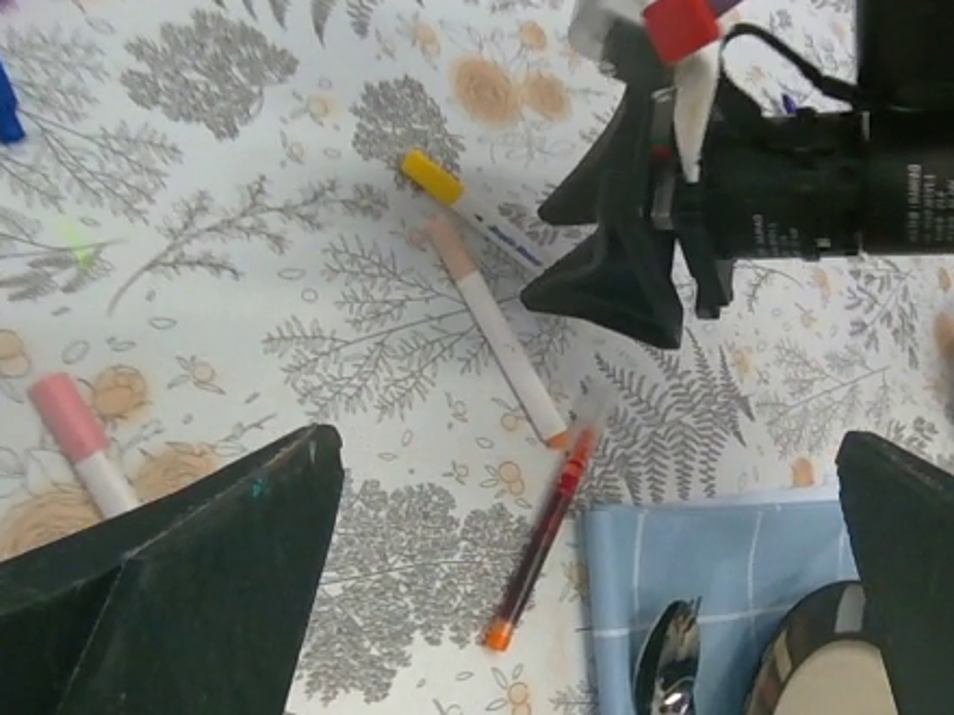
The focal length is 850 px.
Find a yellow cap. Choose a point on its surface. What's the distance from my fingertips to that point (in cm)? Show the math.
Where the fingertips would meet: at (589, 448), depth ≈ 14.9 cm
Yellow cap: at (419, 165), depth ≈ 40.1 cm
Ahead = object depth − fingertip depth = 40.1 − 14.9 = 25.2 cm
Right of the fingertips ≈ -8.2 cm
Down from the fingertips ≈ -10.3 cm
Distance = √(ahead² + right² + down²) = √(25.2² + (-8.2)² + (-10.3)²) = 28.4 cm
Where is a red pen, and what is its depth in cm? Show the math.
Position in the image: (573, 473)
Edges: (492, 649), (592, 426)
Span in pixels = √((592 − 492)² + (649 − 426)²) = 244 px
Actual span ≈ 11.4 cm
Distance = focal length × actual span / span in pixels = 850 × 11.4 / 244 = 39.7 cm
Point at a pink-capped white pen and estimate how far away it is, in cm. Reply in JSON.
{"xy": [66, 414], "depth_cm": 28.1}
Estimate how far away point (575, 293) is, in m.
0.369
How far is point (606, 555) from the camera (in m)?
0.395
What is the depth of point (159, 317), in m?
0.317
